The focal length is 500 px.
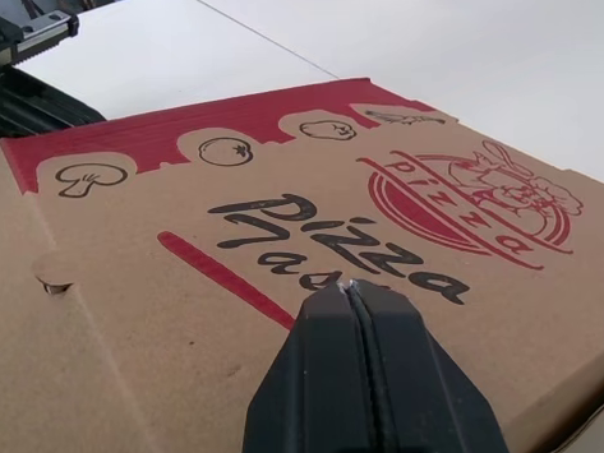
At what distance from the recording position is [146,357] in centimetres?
10.3

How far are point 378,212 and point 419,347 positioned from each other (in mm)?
99

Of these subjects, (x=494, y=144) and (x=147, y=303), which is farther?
(x=494, y=144)

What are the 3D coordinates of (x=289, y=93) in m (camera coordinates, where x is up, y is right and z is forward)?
(0.066, -0.006, 0.255)

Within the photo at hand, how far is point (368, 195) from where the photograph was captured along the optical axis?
176 mm

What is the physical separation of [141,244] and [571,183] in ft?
0.535

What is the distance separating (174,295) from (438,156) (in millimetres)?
133

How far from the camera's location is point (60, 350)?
0.109 m

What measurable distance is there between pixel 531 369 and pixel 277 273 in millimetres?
65

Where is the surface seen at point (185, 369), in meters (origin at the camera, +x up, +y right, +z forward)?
(-0.029, -0.023, 0.100)

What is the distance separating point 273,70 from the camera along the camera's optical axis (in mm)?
413

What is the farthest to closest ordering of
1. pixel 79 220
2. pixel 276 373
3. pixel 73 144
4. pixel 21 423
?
1. pixel 73 144
2. pixel 79 220
3. pixel 21 423
4. pixel 276 373

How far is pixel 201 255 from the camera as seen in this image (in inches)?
5.28

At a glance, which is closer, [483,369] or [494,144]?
[483,369]

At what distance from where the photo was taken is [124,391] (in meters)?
0.097

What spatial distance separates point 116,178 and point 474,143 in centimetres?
14.9

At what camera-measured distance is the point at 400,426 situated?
0.059 metres

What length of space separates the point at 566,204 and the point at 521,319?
0.249ft

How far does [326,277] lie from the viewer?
0.131 m

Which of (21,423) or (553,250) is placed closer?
(21,423)

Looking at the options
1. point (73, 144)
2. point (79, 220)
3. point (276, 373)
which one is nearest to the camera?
point (276, 373)

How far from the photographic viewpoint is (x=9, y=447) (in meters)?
0.098

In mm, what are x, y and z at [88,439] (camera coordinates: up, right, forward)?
(-40, -40, 92)
